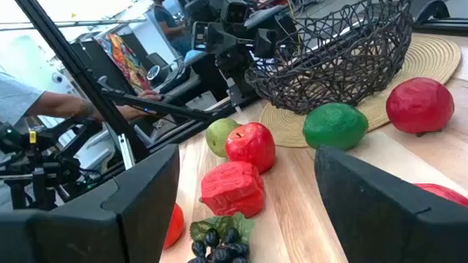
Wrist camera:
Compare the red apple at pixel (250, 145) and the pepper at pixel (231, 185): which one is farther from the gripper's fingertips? the red apple
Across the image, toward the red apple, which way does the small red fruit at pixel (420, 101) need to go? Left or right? left
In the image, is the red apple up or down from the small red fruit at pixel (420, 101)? down
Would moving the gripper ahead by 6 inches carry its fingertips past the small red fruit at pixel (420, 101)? no
